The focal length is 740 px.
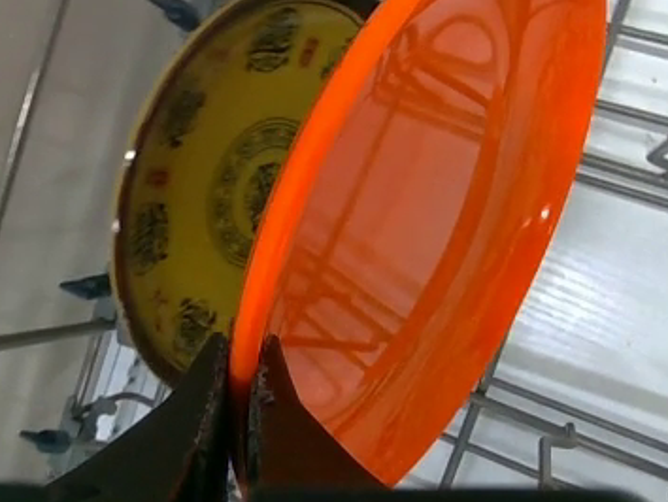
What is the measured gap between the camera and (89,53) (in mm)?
362

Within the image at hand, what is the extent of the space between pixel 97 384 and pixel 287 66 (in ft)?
0.526

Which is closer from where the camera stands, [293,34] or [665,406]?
[293,34]

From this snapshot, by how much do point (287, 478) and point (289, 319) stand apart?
3.73 inches

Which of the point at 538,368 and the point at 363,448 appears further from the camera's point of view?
the point at 538,368

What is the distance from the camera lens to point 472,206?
221 millimetres

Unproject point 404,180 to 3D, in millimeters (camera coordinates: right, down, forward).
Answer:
(18, -18, 194)

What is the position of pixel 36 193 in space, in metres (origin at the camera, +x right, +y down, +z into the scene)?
(-0.150, -0.029, 0.362)

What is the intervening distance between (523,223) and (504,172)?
0.070 ft

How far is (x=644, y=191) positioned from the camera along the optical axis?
12.20 inches

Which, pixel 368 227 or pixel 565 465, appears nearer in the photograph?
pixel 368 227

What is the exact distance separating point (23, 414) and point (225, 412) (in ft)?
0.809

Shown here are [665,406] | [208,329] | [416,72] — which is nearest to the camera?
[416,72]

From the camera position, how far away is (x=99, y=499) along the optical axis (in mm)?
69

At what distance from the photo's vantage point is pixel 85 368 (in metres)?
0.297

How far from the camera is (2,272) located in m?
0.341

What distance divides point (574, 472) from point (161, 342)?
0.606ft

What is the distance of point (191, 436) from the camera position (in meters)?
0.091

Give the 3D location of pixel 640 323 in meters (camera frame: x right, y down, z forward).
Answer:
(0.124, 0.030, 0.310)

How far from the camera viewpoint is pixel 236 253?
0.840ft

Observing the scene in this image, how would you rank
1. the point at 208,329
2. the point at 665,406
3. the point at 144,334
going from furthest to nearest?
the point at 665,406 > the point at 208,329 > the point at 144,334

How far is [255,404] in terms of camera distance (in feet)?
0.342

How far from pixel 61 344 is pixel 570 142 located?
0.218 metres
